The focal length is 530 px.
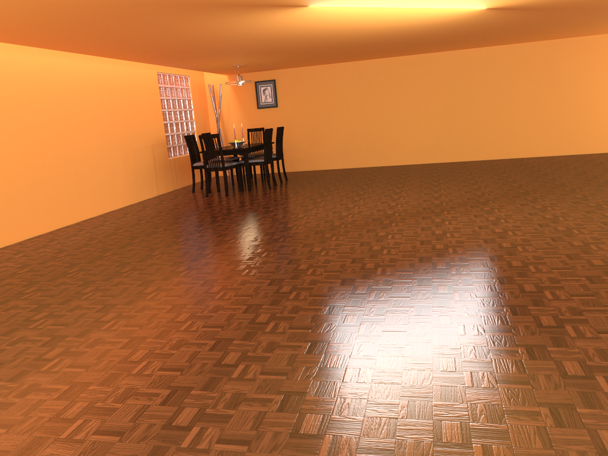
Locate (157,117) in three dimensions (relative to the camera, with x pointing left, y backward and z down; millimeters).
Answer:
(2092, -7496, -1577)

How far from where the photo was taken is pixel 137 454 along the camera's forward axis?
1546 mm

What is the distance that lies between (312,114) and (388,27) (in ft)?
12.0

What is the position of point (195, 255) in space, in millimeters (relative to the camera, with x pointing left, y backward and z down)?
(799, -3862, 198)

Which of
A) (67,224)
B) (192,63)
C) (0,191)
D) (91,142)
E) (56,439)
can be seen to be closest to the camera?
(56,439)

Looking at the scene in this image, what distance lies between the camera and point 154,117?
7.41 m

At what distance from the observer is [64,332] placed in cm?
255

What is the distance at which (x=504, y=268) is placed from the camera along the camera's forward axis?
2959 mm

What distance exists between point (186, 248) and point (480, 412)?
2.91m

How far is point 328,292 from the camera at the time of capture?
281cm

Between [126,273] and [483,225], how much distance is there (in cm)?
262

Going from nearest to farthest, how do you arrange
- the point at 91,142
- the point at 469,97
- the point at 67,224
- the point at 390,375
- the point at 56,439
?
1. the point at 56,439
2. the point at 390,375
3. the point at 67,224
4. the point at 91,142
5. the point at 469,97

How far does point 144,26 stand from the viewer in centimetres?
411

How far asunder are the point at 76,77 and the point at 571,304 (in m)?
5.45

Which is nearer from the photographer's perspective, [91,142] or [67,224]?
[67,224]

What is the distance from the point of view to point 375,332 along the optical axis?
2.25 metres

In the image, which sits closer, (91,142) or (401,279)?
(401,279)

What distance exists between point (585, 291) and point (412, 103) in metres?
6.36

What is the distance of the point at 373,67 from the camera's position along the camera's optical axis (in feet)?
27.7

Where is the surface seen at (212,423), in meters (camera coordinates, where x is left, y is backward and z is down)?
(0.29, -1.67, 0.62)

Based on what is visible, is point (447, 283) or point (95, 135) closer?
point (447, 283)

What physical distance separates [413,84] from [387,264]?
19.2 ft

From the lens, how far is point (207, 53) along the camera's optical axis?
19.6 ft
